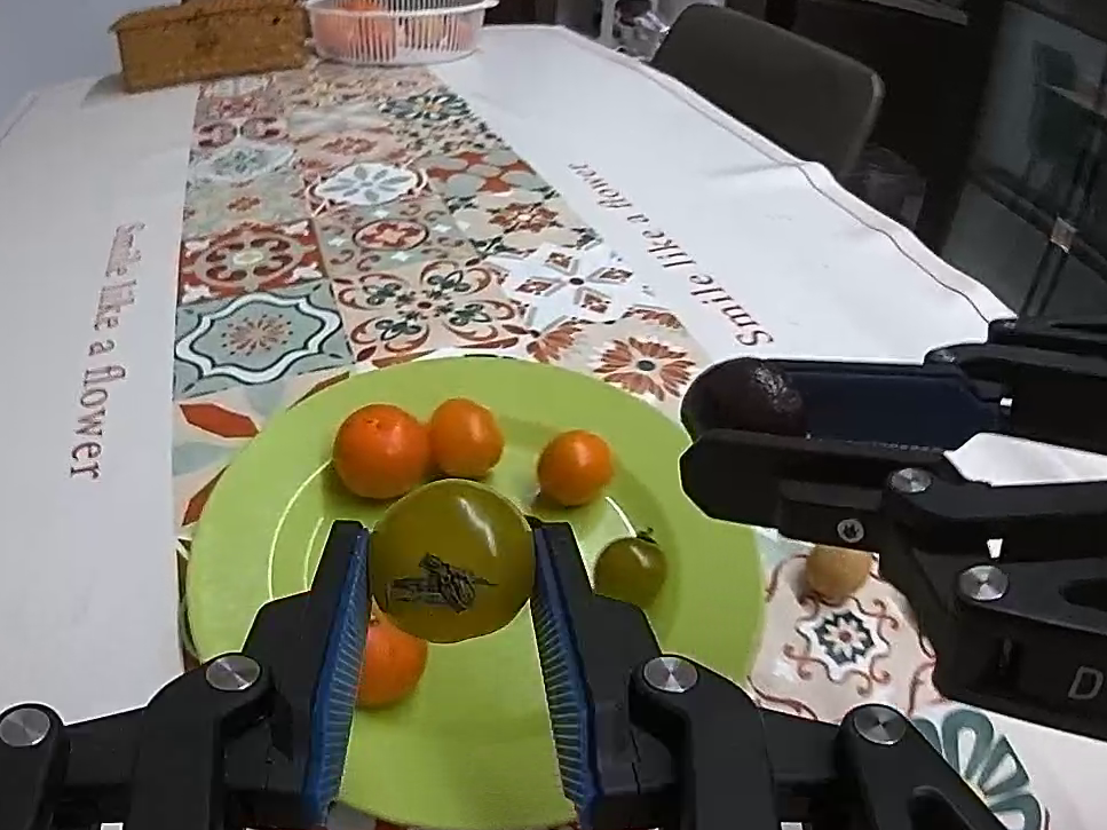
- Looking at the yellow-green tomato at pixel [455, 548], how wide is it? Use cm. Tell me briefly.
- roughly 2.7 cm
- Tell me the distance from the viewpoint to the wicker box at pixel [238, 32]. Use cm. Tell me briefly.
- Around 82.2 cm.
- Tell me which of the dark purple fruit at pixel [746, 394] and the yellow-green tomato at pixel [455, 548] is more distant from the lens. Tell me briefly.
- The dark purple fruit.
